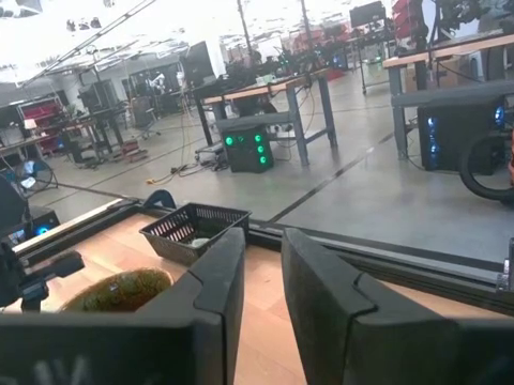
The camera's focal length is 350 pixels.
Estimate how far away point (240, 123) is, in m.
3.942
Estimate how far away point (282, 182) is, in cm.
343.6
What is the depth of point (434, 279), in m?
0.333
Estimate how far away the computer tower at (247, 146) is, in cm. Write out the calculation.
Physical span ≈ 52.1 cm
Edge pixels: (245, 126), (250, 172)
Span in pixels = sqrt((250 - 245)^2 + (172 - 126)^2) = 46 px
Depth = focal length * physical span / span in pixels = 350 * 52.1 / 46 = 396.4 cm
